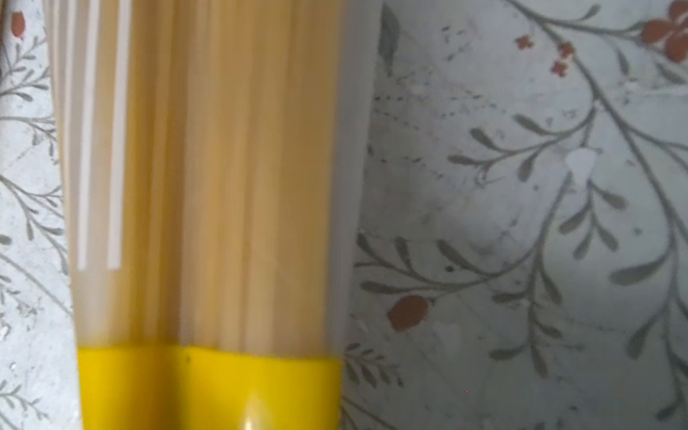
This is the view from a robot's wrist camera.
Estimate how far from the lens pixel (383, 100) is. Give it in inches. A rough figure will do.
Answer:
6 inches or so.
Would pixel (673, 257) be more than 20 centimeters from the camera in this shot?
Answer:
no
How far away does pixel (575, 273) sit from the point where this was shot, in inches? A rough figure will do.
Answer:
Close to 6 inches.
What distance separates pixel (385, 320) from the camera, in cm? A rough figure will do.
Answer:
About 14 centimeters.
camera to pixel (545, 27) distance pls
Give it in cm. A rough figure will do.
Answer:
Depth: 15 centimeters.
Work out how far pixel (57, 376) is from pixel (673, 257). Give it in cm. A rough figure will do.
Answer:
Around 17 centimeters.
